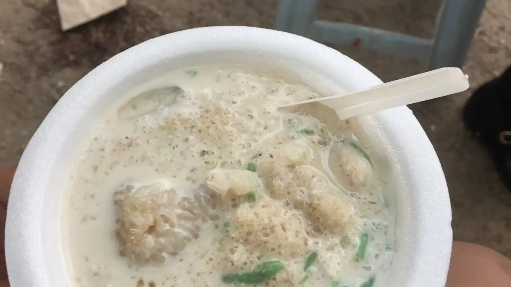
The plastic spoon at 396,92 is how far from the camera?
about 9.1 in

